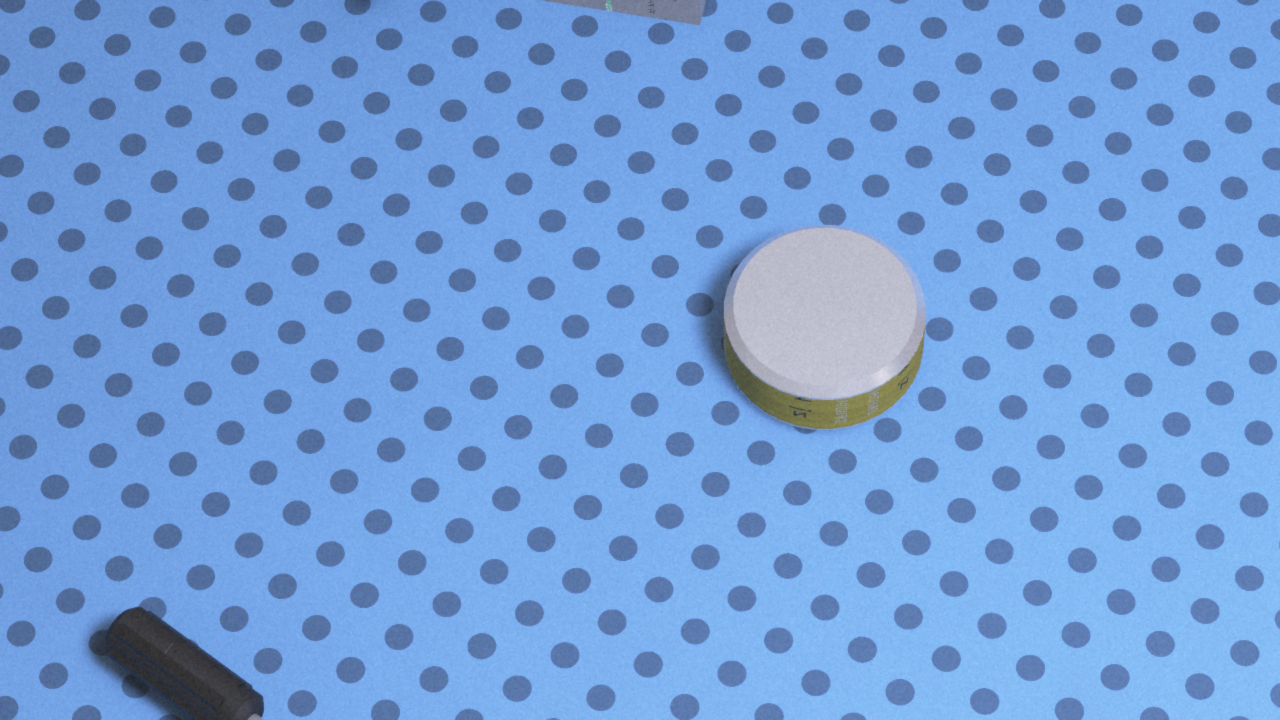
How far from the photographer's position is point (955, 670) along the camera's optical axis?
1.653 meters

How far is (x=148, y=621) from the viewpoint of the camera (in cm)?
164.4

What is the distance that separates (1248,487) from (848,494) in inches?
6.57

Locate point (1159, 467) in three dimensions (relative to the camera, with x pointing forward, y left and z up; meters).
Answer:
(1.697, -0.218, -0.045)

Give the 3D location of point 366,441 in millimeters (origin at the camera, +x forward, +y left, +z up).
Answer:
(1711, 115, -34)

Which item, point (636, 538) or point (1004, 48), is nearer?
point (636, 538)

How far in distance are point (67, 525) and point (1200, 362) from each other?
1.585 feet

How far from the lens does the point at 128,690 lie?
165.5 centimetres

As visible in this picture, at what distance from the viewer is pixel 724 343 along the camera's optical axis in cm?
171.7

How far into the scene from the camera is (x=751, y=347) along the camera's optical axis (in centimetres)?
169.0

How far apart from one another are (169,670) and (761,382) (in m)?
0.273

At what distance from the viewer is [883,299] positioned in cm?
170.0

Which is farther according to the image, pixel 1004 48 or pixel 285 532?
pixel 1004 48

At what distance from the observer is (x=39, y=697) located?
1655 millimetres

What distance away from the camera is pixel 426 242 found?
176.0cm

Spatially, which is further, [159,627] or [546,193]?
[546,193]

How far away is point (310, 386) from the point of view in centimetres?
172.5

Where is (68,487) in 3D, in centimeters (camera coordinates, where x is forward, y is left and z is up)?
(170.3, 24.0, -5.4)

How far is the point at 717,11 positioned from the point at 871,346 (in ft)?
0.680

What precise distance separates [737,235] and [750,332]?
3.06 inches

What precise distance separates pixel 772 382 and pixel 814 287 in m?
0.048
